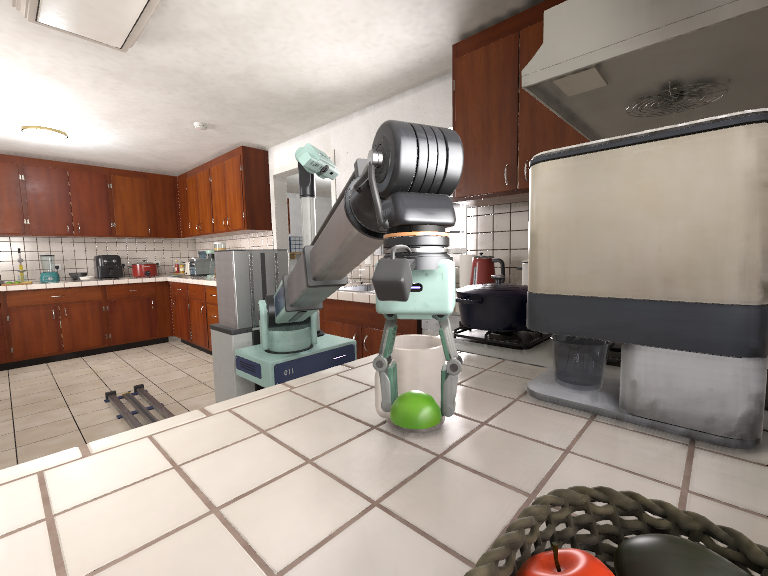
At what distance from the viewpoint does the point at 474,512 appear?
344 mm

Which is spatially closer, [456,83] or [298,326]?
[298,326]

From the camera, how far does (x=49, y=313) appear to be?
4058mm

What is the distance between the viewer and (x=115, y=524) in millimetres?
339

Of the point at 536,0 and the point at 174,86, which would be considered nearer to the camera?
the point at 536,0

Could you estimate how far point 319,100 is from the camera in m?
2.810

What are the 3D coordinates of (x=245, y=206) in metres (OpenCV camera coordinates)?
(-1.486, -0.874, 3.876)

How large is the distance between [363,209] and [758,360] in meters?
0.495

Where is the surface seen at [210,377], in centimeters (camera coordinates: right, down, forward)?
(-168.2, 86.8, 350.4)

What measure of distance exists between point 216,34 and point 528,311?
7.407 feet

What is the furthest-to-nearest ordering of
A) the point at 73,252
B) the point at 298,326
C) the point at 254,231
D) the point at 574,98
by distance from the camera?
the point at 73,252, the point at 254,231, the point at 298,326, the point at 574,98

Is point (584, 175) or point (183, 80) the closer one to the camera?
point (584, 175)

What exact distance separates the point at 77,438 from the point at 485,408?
2.915 metres

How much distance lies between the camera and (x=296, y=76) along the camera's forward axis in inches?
95.50

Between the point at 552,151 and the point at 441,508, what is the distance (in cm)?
50.9

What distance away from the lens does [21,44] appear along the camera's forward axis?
2001 mm

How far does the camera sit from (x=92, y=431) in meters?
2.452

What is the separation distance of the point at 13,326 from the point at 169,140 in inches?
102.78

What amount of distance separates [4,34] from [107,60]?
43.4cm

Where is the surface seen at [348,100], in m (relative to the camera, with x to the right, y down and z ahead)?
(-0.277, -1.464, 2.821)

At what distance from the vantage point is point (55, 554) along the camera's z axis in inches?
12.10

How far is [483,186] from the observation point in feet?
6.498

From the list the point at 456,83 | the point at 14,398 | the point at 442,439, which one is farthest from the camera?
the point at 14,398
